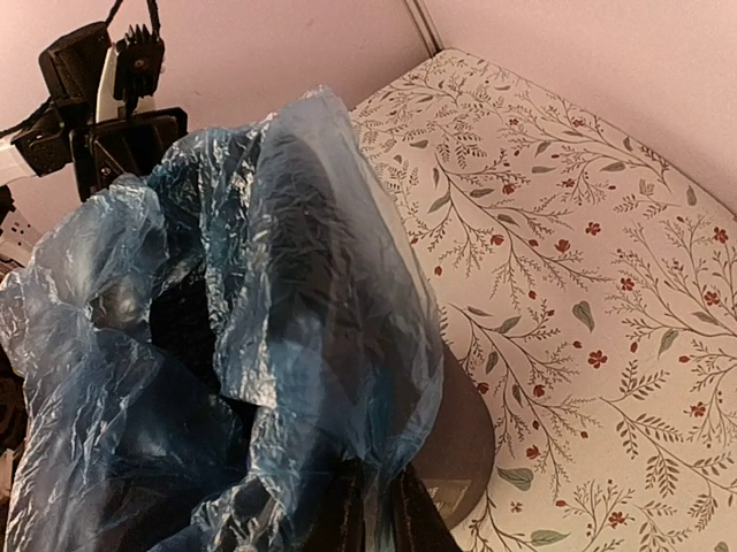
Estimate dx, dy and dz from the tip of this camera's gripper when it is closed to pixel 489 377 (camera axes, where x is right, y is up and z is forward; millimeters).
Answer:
(110, -45, 253)

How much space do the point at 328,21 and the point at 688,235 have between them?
666mm

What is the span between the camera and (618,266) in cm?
33.5

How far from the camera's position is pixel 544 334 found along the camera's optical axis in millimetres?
342

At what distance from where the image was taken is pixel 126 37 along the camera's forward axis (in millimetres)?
190

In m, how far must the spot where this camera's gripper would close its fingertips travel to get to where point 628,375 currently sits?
0.29

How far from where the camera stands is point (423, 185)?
512mm

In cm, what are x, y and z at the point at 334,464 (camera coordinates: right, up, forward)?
(-0.8, -4.4, 8.3)

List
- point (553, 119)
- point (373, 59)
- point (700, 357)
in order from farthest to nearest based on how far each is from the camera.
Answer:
point (373, 59) → point (553, 119) → point (700, 357)

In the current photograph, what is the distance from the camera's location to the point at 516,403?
0.32 m

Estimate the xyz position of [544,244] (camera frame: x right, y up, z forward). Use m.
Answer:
(0.183, 0.031, 0.387)

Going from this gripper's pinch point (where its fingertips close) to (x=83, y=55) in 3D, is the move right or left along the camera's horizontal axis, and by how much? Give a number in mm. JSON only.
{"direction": "left", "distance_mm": 240}

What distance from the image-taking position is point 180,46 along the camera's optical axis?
55.1 centimetres

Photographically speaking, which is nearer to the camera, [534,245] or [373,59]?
[534,245]

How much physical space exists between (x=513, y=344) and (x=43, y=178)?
86.3cm

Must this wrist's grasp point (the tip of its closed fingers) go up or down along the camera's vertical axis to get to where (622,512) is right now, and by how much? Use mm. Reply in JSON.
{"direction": "down", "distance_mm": 139}

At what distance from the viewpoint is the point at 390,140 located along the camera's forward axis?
1.962 feet

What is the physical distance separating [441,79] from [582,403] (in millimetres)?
569

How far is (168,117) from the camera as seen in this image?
0.26 metres

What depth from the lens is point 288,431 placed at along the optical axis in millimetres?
77

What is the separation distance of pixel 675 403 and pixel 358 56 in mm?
748

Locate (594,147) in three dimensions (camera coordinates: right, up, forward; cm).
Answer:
(27.7, 15.6, 41.4)

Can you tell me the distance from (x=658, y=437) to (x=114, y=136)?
48.2cm

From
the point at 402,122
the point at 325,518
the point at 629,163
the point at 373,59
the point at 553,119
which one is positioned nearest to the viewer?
the point at 325,518

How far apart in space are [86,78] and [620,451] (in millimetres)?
545

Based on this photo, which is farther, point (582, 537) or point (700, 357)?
point (700, 357)

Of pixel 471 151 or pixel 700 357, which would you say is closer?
pixel 700 357
